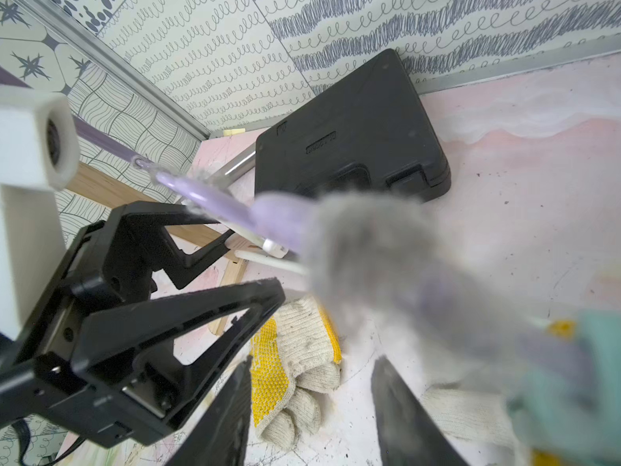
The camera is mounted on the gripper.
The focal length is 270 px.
how far till the fingertips are even with the glove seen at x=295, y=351
No need to be exact. approximately 14 centimeters
Is the glove on the gripper's right or left side? left
